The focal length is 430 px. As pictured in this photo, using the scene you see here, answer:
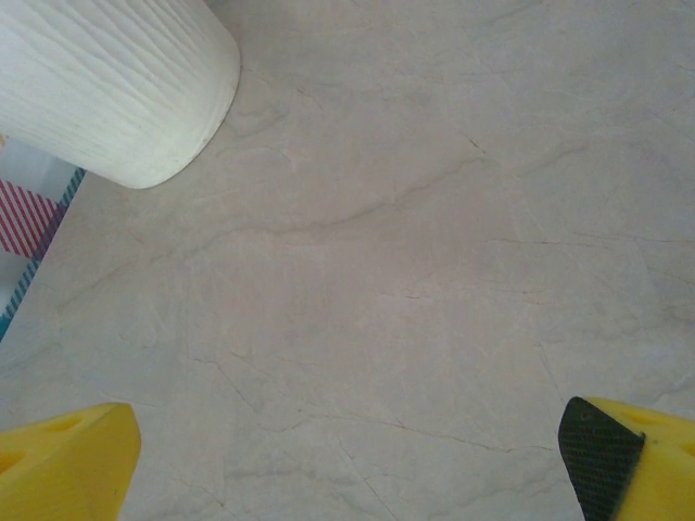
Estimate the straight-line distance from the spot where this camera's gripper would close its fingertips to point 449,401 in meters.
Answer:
0.17

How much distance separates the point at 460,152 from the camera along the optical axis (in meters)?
0.30

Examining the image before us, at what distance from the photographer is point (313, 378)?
296 millimetres

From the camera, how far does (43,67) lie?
0.32 m

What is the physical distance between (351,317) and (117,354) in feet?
0.84

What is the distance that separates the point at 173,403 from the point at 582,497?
1.101 ft

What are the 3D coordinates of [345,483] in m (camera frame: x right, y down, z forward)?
(0.002, 0.136, 0.260)

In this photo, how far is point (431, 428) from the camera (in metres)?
0.25

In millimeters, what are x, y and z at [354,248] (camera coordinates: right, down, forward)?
(9, -10, 314)

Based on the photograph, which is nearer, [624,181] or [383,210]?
[624,181]

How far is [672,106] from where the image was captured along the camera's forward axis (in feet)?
0.79

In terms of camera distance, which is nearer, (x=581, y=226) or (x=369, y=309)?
(x=581, y=226)

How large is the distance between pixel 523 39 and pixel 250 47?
30.0 centimetres

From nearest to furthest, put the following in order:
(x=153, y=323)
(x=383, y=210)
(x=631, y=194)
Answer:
(x=631, y=194) → (x=383, y=210) → (x=153, y=323)

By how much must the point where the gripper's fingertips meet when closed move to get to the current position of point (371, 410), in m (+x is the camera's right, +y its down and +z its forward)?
(0.017, 0.058, 0.175)

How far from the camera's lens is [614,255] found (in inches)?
9.04

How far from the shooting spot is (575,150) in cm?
25.8

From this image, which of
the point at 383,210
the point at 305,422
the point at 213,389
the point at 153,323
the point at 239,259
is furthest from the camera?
the point at 153,323

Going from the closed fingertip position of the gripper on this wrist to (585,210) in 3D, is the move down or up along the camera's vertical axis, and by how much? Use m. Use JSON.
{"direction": "up", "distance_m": 0.065}

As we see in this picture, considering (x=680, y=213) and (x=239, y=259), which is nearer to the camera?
(x=680, y=213)

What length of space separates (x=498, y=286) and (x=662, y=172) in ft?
0.35

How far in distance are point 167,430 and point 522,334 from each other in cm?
28.4

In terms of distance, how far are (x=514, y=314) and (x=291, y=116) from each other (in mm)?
270

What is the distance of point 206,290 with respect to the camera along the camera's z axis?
1.238ft

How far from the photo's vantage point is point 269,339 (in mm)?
326

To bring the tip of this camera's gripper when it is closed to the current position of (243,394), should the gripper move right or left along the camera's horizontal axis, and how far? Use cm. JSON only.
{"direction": "left", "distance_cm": 7.6}

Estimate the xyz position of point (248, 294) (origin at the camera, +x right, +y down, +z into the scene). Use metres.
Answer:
(-0.078, 0.027, 0.352)
